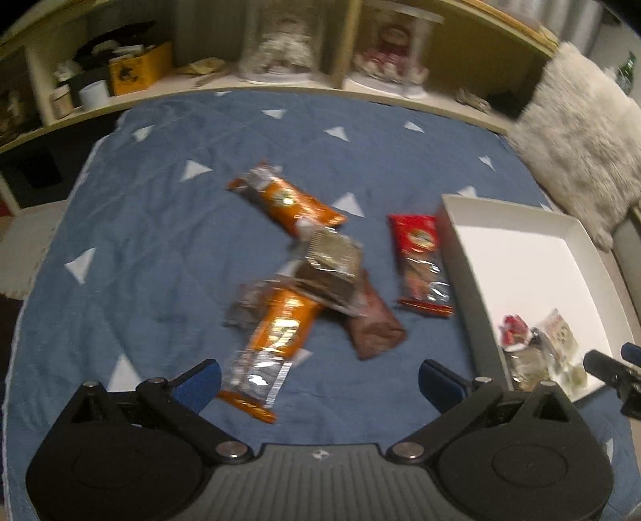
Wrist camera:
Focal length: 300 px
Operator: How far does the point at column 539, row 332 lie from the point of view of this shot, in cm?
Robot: approximately 29.6 cm
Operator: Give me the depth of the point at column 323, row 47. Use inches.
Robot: approximately 18.4 in
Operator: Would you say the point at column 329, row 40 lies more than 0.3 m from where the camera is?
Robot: yes
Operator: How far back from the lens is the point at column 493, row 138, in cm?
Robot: approximately 52.7 cm
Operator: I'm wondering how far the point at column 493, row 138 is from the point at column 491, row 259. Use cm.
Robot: approximately 38.3 cm
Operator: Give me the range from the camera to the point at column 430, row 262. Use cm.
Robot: approximately 31.2 cm
